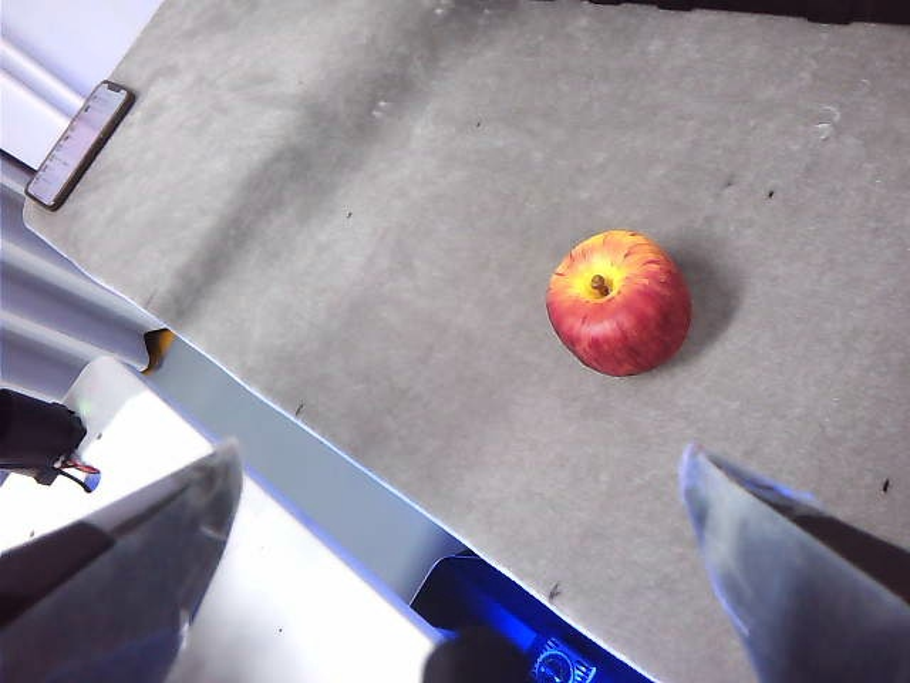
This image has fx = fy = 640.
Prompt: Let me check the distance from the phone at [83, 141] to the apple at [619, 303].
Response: About 69.5 cm.

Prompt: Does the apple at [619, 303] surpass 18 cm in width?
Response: no

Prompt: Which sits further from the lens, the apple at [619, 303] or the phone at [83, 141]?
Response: The phone.

